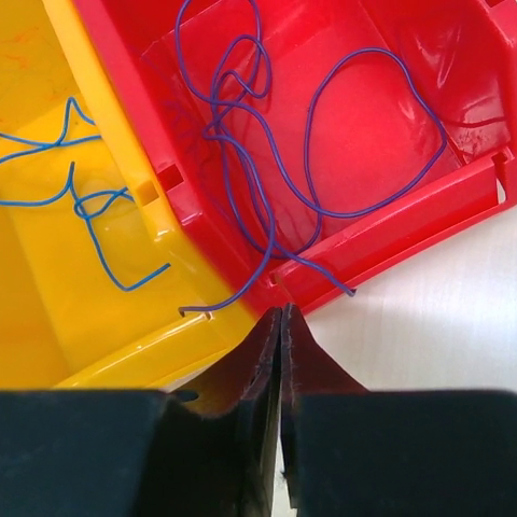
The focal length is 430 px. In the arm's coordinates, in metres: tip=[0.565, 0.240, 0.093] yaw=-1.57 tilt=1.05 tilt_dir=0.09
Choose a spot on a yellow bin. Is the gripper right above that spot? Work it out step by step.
Yellow bin: at (41, 320)
Where the gripper would land: (307, 320)
Offset right in the image: about -0.135 m
Offset up in the image: about 0.002 m
Image right, in the arm's axes = (cos(yaw), sin(yaw)) = (cos(-1.57), sin(-1.57)) = (0.001, -1.000)
Image up, in the arm's axes = (-sin(yaw), cos(yaw)) = (1.000, 0.001)
Move = offset right * image right + offset up * image up = -0.135 * (0.001, -1.000) + 0.002 * (1.000, 0.001) = (0.002, 0.135) m
New position = tip + move = (0.565, 0.240) + (0.002, 0.135) = (0.567, 0.375) m
Distance to move = sqrt(0.002^2 + 0.135^2) = 0.135 m
Lined up (within 0.02 m)? 0.135 >= 0.02, so no
